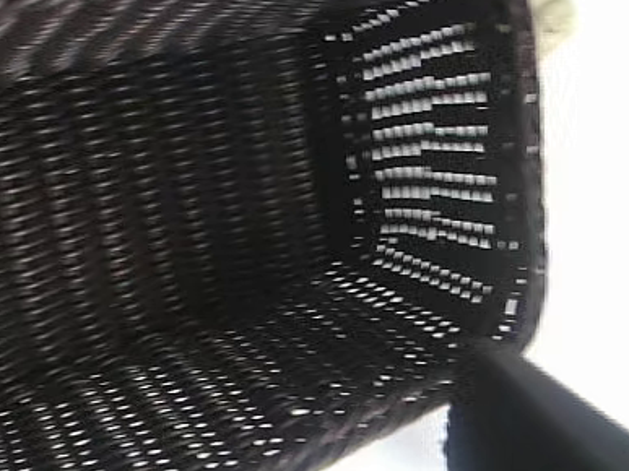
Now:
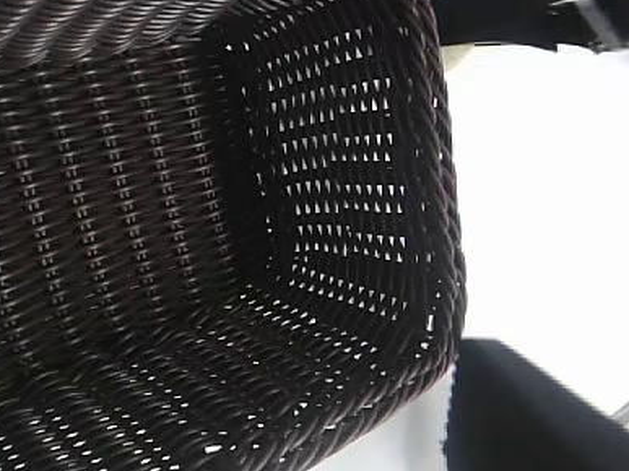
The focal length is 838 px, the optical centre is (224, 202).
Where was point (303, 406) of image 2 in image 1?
[384, 379]
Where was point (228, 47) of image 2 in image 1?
[328, 38]
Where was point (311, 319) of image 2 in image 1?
[395, 297]
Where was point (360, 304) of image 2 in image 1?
[443, 286]
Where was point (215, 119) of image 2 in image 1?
[312, 106]
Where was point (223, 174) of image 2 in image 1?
[317, 158]
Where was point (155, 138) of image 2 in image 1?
[255, 124]
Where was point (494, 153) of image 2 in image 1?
[583, 140]
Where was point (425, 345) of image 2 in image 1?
[504, 327]
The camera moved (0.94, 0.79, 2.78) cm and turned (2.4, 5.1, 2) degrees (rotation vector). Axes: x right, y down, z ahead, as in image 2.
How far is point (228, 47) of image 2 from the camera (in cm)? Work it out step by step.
In image 1: (328, 38)
Lens distortion: small
Corrected for the turn = (328, 38) rotated by (-2.4, -5.1, -2) degrees = (247, 73)
Parallax in y = 73 - 47 = 26 px
Pixels from centre = 73 - 202 = -129 px
Depth = (focal length * move down - pixels from centre * move ahead) / parallax = (838 * 0.79 - (-129) * 2.78) / 26 = (662.02 - (-358.62)) / 26 = 1020.64 / 26 = 39.3 cm
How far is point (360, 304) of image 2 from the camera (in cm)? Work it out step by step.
In image 1: (443, 286)
Lens distortion: small
Corrected for the turn = (443, 286) rotated by (-2.4, -5.1, -2) degrees = (369, 313)
Parallax in x = 369 - 360 = 9 px, too small to triangulate
Depth by eye: about 36.4 cm
